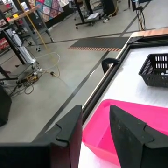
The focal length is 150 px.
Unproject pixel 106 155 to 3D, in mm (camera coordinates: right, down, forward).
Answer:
(44, 139, 291)

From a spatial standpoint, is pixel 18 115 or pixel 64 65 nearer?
pixel 18 115

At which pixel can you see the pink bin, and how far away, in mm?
(160,120), 318 mm

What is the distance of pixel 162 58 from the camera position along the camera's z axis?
472 millimetres

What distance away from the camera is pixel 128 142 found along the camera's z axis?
7.2 cm

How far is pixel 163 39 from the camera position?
60.9 cm

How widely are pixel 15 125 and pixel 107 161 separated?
193.0cm

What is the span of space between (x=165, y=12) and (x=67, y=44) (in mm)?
2194

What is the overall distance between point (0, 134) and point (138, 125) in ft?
7.374

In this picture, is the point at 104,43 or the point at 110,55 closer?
the point at 110,55

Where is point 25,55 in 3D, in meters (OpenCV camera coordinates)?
(-1.238, -0.596, 3.178)

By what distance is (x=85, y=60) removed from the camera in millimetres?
2672

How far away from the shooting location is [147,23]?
2859 millimetres

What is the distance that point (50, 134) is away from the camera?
63 mm

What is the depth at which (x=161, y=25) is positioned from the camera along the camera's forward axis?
2619mm

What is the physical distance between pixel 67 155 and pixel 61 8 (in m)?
6.450

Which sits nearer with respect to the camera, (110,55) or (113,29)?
(110,55)

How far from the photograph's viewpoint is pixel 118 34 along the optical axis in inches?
119.27
